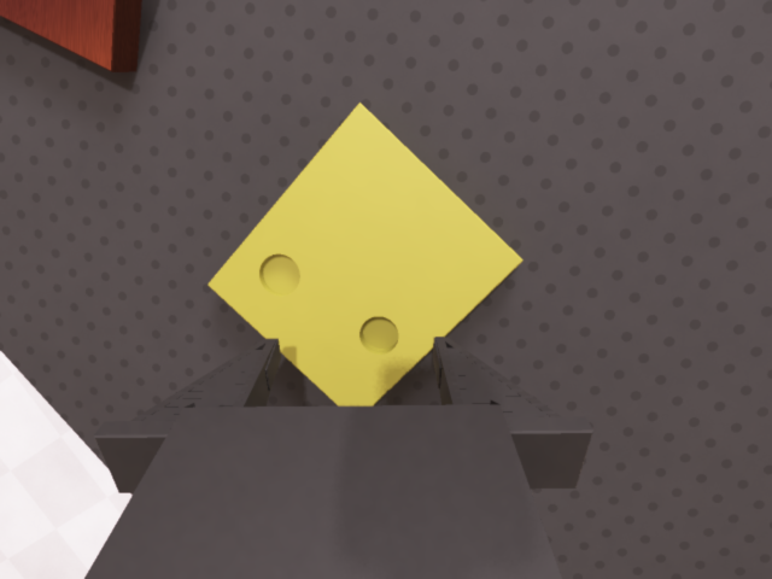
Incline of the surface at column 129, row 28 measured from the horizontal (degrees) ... 90 degrees
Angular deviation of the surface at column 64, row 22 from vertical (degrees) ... 71 degrees
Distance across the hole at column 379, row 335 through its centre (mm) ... 17mm
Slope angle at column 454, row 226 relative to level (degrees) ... 0 degrees
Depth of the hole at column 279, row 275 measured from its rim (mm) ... 5mm
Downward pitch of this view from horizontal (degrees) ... 78 degrees
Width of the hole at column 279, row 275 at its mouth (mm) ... 19mm
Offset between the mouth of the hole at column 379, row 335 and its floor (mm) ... 8mm
